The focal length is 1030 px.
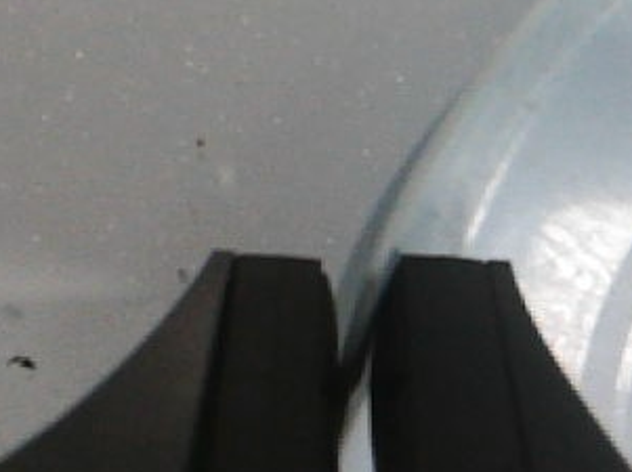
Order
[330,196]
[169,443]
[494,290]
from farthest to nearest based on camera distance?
[330,196] → [494,290] → [169,443]

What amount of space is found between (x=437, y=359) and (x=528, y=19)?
0.158 feet

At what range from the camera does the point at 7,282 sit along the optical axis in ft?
0.428

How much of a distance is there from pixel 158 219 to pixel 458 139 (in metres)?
0.038

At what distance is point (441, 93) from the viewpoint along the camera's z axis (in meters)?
0.124

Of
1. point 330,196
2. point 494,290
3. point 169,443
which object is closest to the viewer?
point 169,443

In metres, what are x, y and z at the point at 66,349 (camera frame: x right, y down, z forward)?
(-0.031, 0.014, 0.134)

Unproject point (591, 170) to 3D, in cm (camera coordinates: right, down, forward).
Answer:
(3.5, -0.8, 12.9)

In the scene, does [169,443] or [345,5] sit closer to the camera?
[169,443]

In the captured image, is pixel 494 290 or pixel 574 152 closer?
pixel 494 290

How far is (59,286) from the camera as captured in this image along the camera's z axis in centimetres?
13.1

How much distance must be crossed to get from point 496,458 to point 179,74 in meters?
0.061

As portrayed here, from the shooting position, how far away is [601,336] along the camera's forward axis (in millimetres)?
137

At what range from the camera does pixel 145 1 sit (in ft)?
0.389

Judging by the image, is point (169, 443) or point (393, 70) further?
point (393, 70)

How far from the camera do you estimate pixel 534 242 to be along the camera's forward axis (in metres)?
0.132

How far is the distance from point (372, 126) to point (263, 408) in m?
0.047

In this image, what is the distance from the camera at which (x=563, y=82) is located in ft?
0.411

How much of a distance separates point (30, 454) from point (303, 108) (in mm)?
58

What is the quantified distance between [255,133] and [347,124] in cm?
1.1

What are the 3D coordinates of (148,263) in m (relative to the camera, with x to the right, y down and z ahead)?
(-0.021, 0.003, 0.130)

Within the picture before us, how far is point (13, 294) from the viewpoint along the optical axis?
0.431 feet

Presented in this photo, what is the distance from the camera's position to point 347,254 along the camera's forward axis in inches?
5.17
